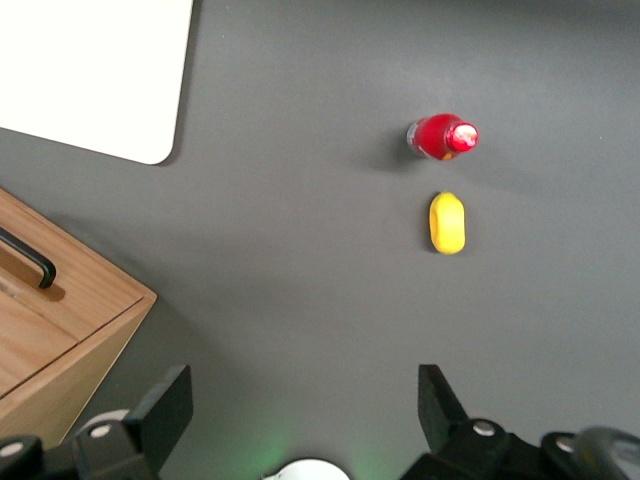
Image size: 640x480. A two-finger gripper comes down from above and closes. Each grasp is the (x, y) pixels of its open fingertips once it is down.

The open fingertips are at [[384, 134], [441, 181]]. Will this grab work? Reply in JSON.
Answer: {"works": false, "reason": "misses"}

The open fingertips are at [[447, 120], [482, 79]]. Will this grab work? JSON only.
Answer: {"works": false, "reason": "finger_hits_object"}

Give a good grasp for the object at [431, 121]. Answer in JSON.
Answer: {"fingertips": [[444, 167], [449, 107]]}

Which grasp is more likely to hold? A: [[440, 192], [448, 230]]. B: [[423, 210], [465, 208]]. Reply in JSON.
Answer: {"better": "B", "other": "finger_hits_object"}

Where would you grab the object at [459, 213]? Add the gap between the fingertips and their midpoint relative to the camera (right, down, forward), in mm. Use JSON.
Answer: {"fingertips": [[415, 218], [473, 239]], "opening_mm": 89, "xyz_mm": [167, -16, 535]}

